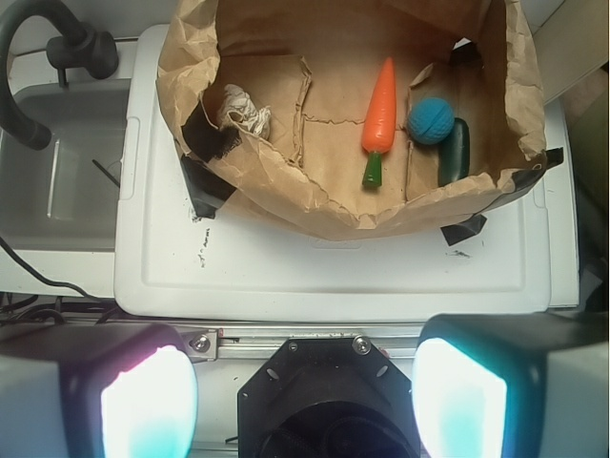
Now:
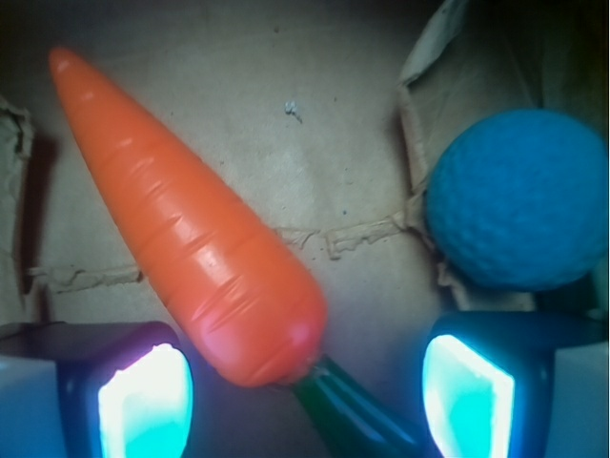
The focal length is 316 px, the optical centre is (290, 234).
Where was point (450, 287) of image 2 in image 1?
[409, 142]
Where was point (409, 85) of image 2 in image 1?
[411, 88]
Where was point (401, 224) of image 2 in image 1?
[402, 127]
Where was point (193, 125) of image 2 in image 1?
[350, 87]
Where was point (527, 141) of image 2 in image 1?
[429, 103]
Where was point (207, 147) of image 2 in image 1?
[353, 94]
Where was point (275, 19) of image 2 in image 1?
[380, 61]
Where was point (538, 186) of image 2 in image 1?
[427, 112]
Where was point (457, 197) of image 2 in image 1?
[413, 114]
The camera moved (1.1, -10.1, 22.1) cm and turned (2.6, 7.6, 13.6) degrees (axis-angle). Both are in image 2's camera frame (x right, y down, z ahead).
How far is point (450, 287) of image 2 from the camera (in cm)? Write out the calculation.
Match in image 1: (409, 142)
Lens distortion: small
Without the rotation = (409, 142) rotated by (-2.6, -7.6, -13.6) degrees = (341, 141)
Shift in y = 141 − 287 = -146 px
Pixels from centre = 141 − 234 = -93 px
Depth = (focal length × move down − pixels from centre × move ahead) ÷ shift = (316 × (-10.1) − (-93) × 22.1) ÷ (-146) = (-3191.6 − (-2055.3)) ÷ (-146) = -1136.3 ÷ (-146) = 7.8 cm
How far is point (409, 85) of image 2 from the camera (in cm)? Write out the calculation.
Match in image 1: (411, 88)
Lens distortion: small
Without the rotation = (411, 88) rotated by (-2.6, -7.6, -13.6) degrees = (330, 91)
Shift in x = 330 − 409 = -79 px
Pixels from centre = 330 − 290 = 40 px
Depth = (focal length × move right − pixels from centre × move ahead) ÷ shift = (316 × 1.1 − 40 × 22.1) ÷ (-79) = (347.6 − 884) ÷ (-79) = -536.4 ÷ (-79) = 6.8 cm
